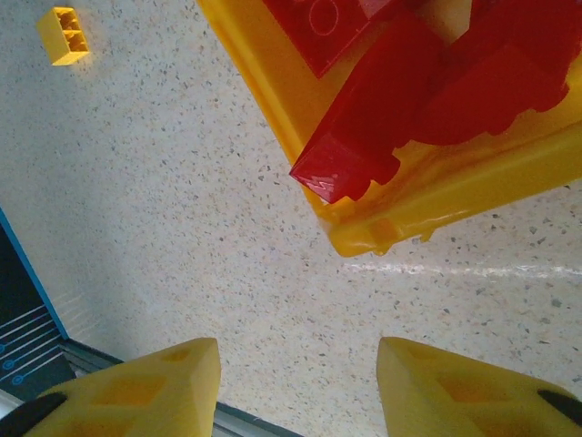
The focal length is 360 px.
Prompt: is the spot at [89, 226] behind the spot at [71, 394] depth-wise
a. Yes
b. No
Response: a. Yes

Prompt: Which one is closer up, the spot at [342, 184] or the loose brick at [64, 35]?
a. the loose brick at [64, 35]
b. the spot at [342, 184]
Response: b. the spot at [342, 184]

Prompt: Is the distance from the camera to the spot at [124, 232] smaller than the distance from the camera to the spot at [303, 312]?
a. No
b. Yes
Response: a. No

Prompt: Is the spot at [80, 135] in front of the spot at [390, 263], as seen from the camera?
a. No
b. Yes
Response: a. No

Prompt: Give me the direct distance from the spot at [390, 263] to the loose brick at [64, 35].
a. 96 cm
b. 52 cm
c. 15 cm
d. 28 cm
Response: d. 28 cm

